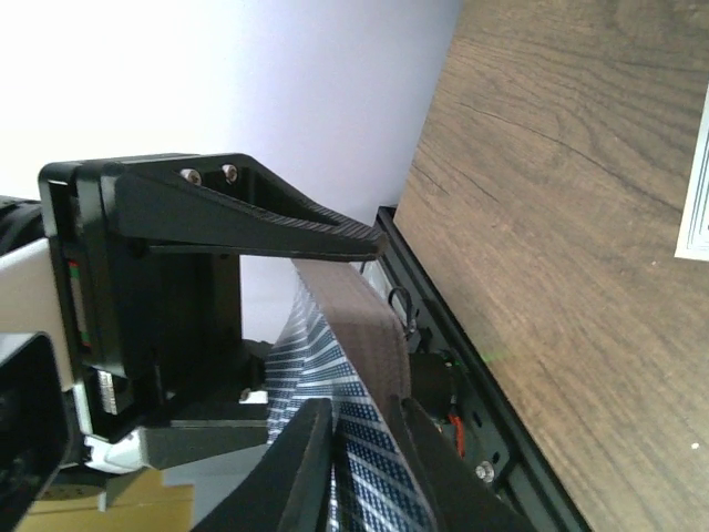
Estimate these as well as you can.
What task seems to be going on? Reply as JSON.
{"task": "gripping or handling a piece of patterned fabric", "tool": "black robotic gripper"}

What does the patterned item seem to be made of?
Woven fabric

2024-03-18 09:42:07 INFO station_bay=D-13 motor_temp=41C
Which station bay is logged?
D-13

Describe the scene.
Black gripper parts reach in from the left and bottom, around a piece of fabric with a blue and white pattern and a brownish side. A wood-grain surface fills the right side, with part of a white, card-like item at its edge. Behind the gripper are a pale, bright background and a black frame with some hardware and a bit of red wire.

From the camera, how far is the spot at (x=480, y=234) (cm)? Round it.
40 cm.

